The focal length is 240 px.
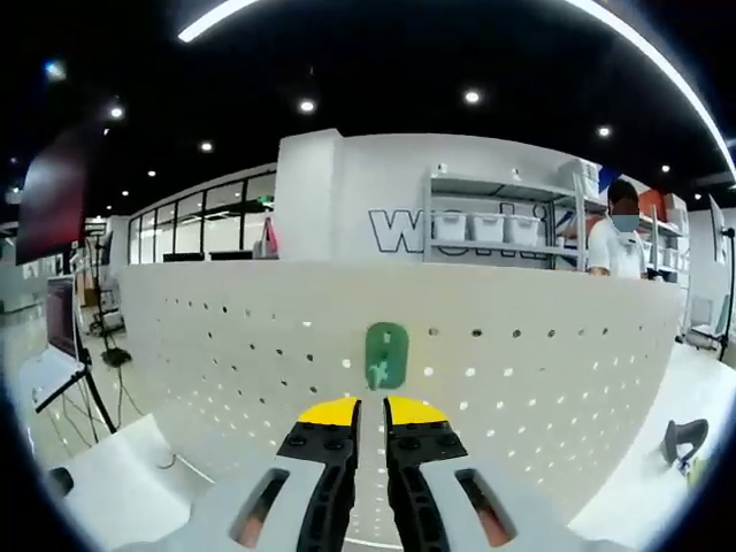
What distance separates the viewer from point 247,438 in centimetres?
18.6

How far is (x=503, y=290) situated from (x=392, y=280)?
6.4 centimetres

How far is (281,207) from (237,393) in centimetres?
260.1

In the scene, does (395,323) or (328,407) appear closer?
(328,407)

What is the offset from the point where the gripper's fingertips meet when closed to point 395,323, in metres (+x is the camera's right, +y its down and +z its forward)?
(0.002, -0.033, 0.011)

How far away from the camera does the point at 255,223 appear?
3.339 m

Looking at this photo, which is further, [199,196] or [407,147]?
[199,196]

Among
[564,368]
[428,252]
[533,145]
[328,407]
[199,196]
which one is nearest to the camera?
[328,407]

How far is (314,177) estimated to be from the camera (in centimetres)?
234.9

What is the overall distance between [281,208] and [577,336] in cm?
272.6

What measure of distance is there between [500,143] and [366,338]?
3.050 meters

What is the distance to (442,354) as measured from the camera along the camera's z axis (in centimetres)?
13.5

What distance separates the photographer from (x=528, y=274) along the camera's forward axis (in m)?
0.119

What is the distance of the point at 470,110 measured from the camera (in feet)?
6.836

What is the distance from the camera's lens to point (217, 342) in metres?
0.174

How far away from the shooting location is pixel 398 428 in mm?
79

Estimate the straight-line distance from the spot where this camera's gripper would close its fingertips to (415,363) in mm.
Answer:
21

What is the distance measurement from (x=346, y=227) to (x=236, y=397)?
254.6 centimetres

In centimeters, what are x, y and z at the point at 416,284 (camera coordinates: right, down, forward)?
(2.5, 0.0, 13.3)

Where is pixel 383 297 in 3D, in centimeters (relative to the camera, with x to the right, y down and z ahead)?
(0.7, 0.7, 13.8)

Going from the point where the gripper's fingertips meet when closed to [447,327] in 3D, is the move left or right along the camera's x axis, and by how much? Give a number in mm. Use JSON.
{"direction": "right", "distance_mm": 32}

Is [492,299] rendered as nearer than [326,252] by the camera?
Yes

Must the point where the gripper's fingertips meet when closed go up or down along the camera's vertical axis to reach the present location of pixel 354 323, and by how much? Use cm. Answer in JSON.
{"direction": "up", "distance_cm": 3.2}

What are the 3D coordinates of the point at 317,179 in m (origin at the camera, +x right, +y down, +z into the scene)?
(-0.563, -1.098, 2.345)

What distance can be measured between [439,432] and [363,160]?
284.0 centimetres

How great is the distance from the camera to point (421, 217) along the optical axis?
245.4 cm

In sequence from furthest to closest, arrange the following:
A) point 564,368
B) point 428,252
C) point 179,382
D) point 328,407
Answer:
point 428,252, point 179,382, point 564,368, point 328,407
